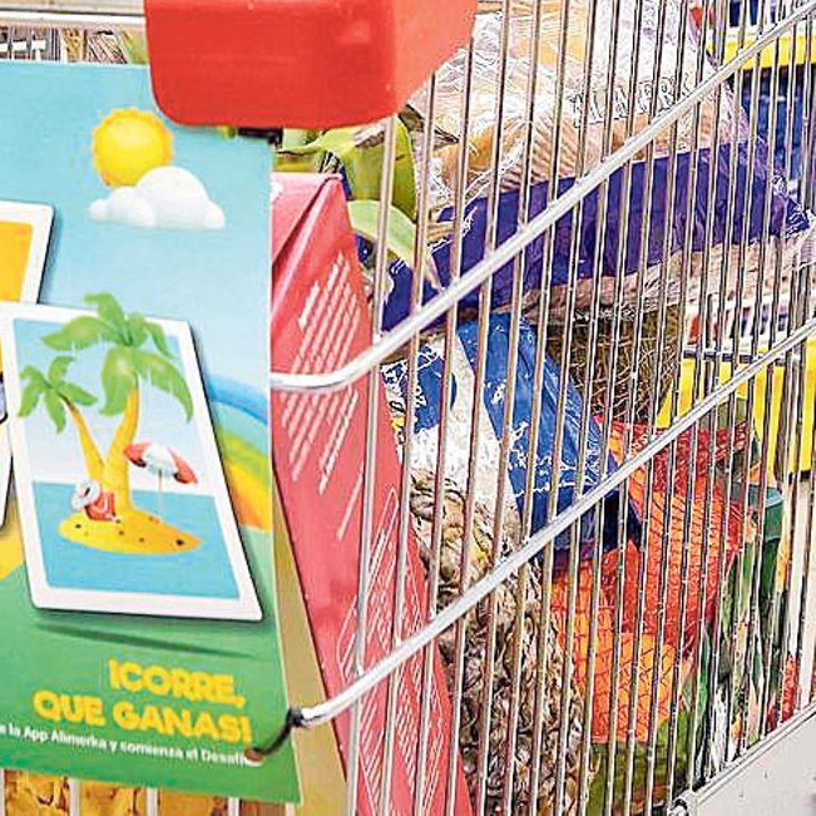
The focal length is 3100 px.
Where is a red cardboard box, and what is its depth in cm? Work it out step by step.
Position in the image: (335, 508)
Opposite edges: (290, 174), (402, 815)
Span in pixels = √((402 - 290)² + (815 - 174)²) = 651 px
True span ≈ 29.1 cm
Distance = focal length × true span / span in pixels = 3100 × 29.1 / 651 = 138.6 cm
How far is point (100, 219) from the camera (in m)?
1.303
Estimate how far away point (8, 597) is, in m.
1.348
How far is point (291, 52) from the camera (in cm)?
126.3
